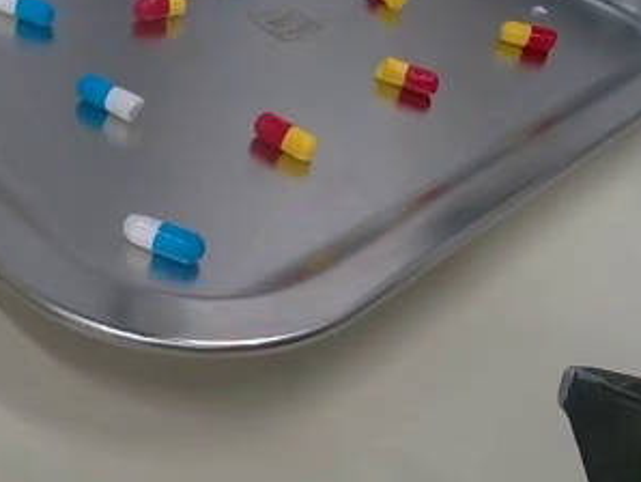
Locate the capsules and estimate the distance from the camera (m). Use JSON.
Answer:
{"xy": [164, 239], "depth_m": 0.185}

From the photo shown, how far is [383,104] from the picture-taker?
0.862 ft

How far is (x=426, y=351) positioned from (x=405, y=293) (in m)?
0.018

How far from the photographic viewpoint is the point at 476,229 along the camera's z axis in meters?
0.185

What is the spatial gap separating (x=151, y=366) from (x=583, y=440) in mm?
88

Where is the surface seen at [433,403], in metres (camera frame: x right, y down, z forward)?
(0.023, 0.034, 0.176)

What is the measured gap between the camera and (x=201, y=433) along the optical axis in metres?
0.155

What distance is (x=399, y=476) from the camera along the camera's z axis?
0.526ft

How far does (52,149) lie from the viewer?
0.684ft

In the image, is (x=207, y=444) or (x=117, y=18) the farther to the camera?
(x=117, y=18)

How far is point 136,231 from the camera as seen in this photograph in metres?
0.186

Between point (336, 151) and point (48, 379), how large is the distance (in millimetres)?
112

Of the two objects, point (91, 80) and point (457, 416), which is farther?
point (91, 80)

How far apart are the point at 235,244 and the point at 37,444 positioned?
72 millimetres

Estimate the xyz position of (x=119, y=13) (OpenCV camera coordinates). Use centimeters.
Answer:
(-6.4, -7.2, 26.9)

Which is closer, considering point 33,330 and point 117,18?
point 33,330

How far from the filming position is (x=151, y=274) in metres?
0.183

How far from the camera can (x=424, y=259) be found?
171mm
